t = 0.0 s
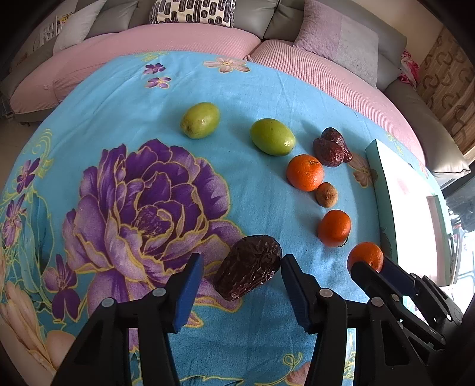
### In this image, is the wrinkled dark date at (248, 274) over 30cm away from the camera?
nope

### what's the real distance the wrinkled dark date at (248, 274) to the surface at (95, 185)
~15.9cm

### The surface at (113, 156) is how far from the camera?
~14.6cm

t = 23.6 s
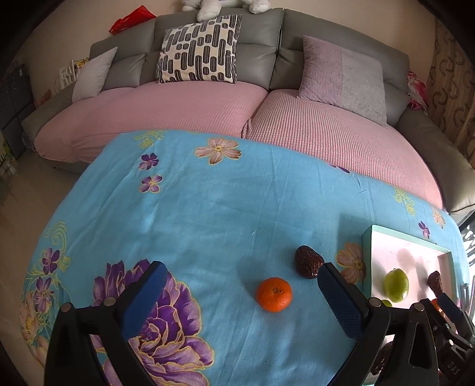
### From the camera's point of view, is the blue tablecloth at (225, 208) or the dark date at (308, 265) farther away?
the blue tablecloth

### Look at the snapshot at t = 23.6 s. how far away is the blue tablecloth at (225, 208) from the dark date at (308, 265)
~13.7cm

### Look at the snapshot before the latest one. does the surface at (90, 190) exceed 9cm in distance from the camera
yep

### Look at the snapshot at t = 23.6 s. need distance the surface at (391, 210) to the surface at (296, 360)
~32.4cm

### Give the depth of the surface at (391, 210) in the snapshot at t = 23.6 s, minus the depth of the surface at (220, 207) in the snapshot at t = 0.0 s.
12.2cm

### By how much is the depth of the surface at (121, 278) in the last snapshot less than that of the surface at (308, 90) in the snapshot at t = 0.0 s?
10.2cm

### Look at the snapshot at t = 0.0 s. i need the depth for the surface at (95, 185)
~13.2cm

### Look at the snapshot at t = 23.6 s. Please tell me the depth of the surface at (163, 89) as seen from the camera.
~57.2cm

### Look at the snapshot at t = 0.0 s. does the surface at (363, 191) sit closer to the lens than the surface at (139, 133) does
nope

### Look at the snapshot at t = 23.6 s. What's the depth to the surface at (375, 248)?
~22.8cm

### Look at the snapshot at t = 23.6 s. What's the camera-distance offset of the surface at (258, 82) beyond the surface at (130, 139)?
~36.9cm

